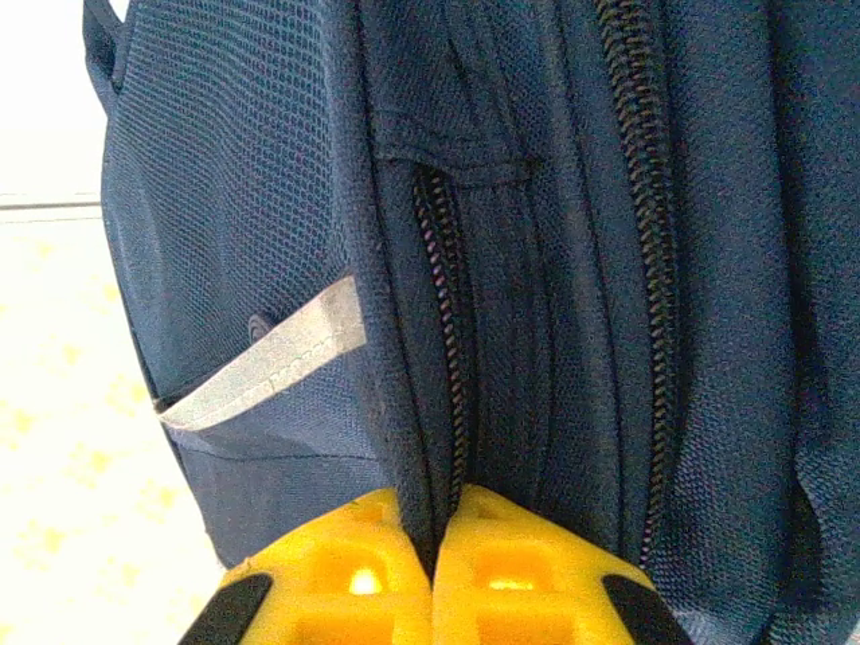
In the left-right direction, how far is the zipper at (625, 43) from the fingers?
(A) 27 millimetres to the left (B) 27 millimetres to the right
=> (B) 27 millimetres to the right
Should you shift left or right to be lined up with the backpack at (527, 249)?
(A) left (B) right
=> (B) right
Forward gap along the gripper's axis between gripper tips and the backpack at (527, 249)?
=> 12 millimetres
